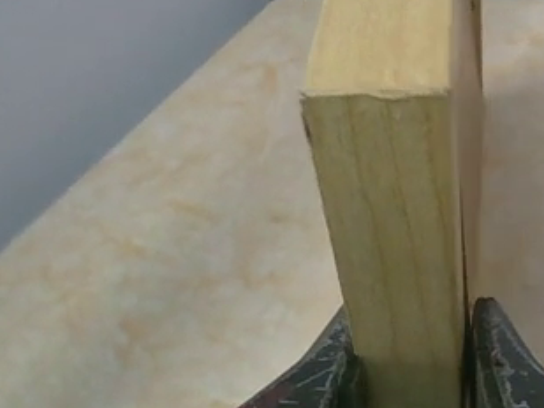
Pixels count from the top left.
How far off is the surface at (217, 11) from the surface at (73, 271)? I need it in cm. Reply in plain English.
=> The 3D distance between the surface at (73, 271) and the surface at (217, 11) comes to 37.0 cm.
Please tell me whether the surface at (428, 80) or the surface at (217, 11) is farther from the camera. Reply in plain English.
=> Between the surface at (428, 80) and the surface at (217, 11), the object deeper in the scene is the surface at (217, 11).
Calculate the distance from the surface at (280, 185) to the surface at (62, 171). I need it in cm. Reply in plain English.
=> The Euclidean distance from the surface at (280, 185) to the surface at (62, 171) measures 27.7 cm.
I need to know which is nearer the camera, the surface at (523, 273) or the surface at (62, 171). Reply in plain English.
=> Measured from the camera, the closer of the surface at (523, 273) and the surface at (62, 171) is the surface at (523, 273).
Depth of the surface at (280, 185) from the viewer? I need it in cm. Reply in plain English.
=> The surface at (280, 185) has a depth from the camera of 62.7 cm.
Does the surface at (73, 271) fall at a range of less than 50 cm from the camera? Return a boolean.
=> false
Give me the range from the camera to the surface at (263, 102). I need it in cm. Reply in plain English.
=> Looking through the camera, the surface at (263, 102) is about 73.1 cm away.
